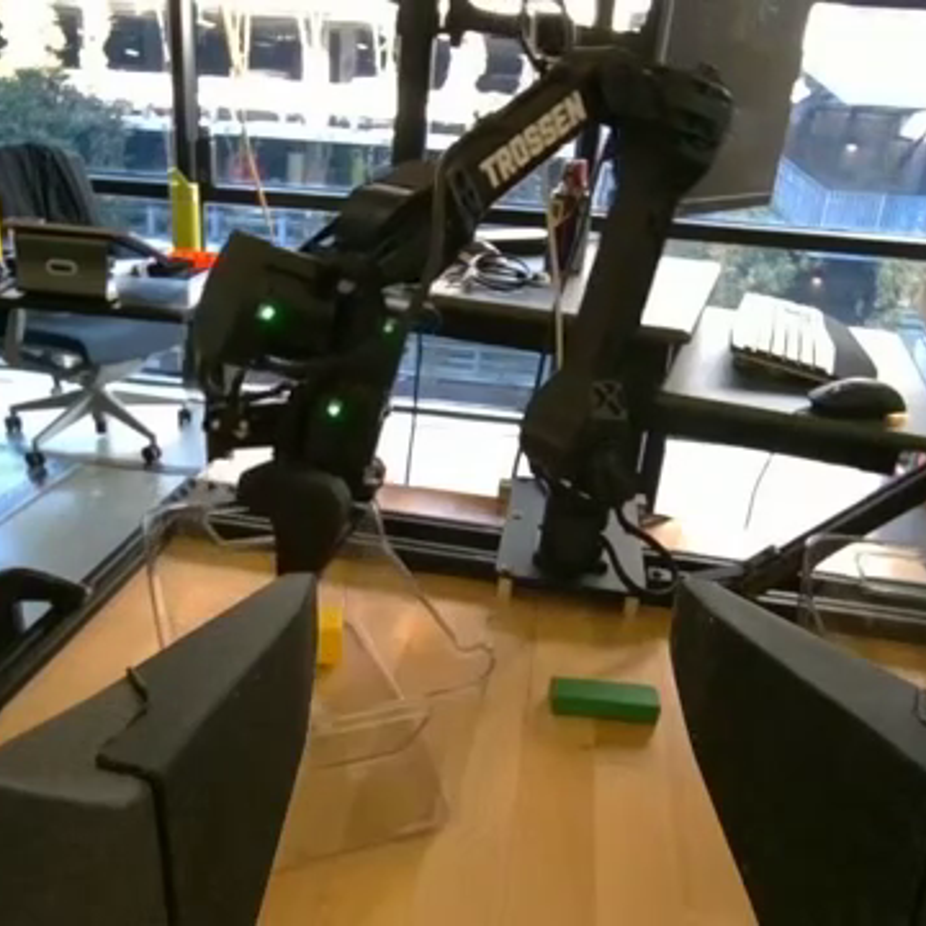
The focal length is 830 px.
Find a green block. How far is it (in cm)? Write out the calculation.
Location: (600, 698)
Endpoints: (552, 693), (660, 706)
Size in the image = sqrt((660 - 552)^2 + (706 - 693)^2) = 109 px
Actual size: about 7.5 cm
Distance = focal length * actual size / size in the image = 830 * 7.5 / 109 = 57.1 cm
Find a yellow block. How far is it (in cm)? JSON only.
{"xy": [338, 631], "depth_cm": 65.8}
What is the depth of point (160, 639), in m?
0.63
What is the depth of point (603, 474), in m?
0.68
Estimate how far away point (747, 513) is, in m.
1.05
